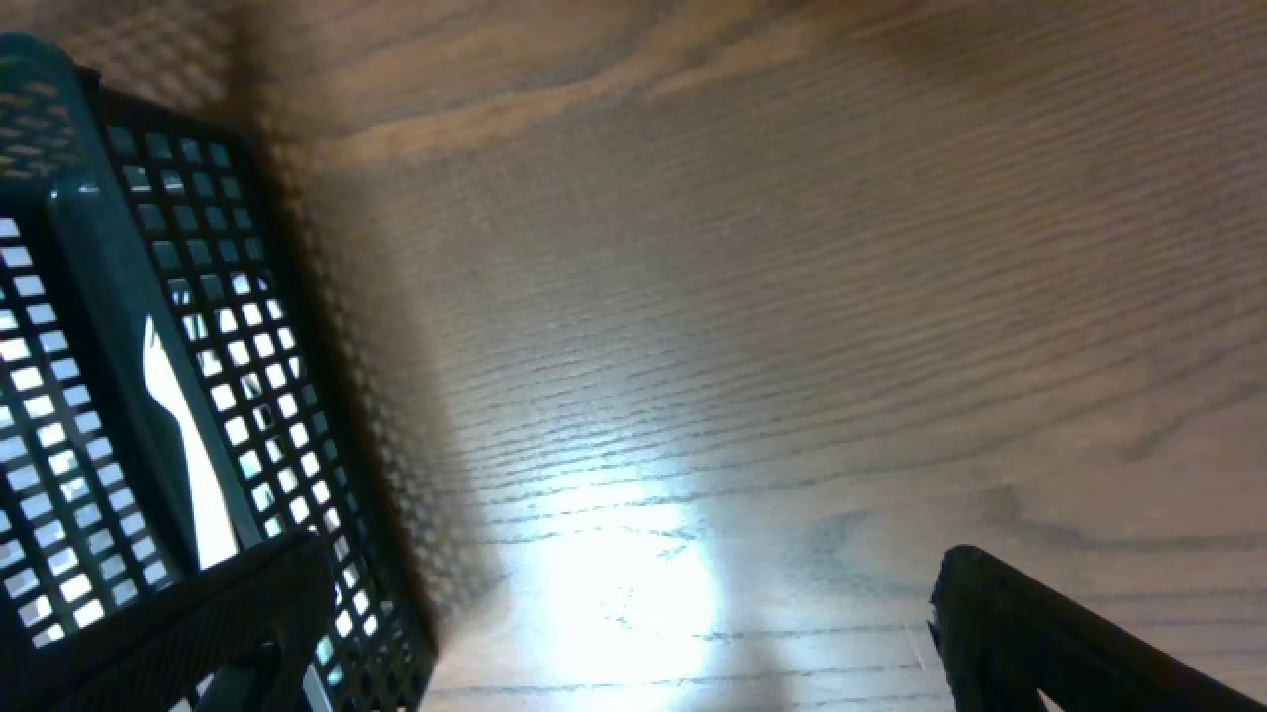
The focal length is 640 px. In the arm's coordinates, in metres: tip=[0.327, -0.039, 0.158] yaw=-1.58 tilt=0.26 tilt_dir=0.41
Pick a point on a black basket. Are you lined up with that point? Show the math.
Black basket: pixel (147, 269)
Spot straight below the gripper: (675, 359)
Error right in the picture ~ -0.155 m
Error up in the picture ~ 0.040 m
Picture right, in the arm's axes = (cos(yaw), sin(yaw)) = (cos(-1.58), sin(-1.58)) = (-0.009, -1.000)
Picture up, in the arm's axes = (-sin(yaw), cos(yaw)) = (1.000, -0.009)
Move = error right * picture right + error up * picture up = -0.155 * (-0.009, -1.000) + 0.040 * (1.000, -0.009) = (0.041, 0.155) m
New position = tip + move = (0.327, -0.039) + (0.041, 0.155) = (0.368, 0.116) m
Length of the move = sqrt(0.041**2 + 0.155**2) = 0.160 m
Lined up (within 0.02 m)? 0.160 >= 0.02, so no
